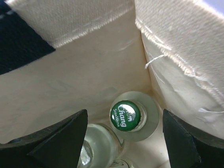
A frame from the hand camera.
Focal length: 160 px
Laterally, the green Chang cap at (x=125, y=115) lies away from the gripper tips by 0.2 centimeters right.
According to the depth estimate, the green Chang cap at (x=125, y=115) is 13.4 centimeters from the camera.
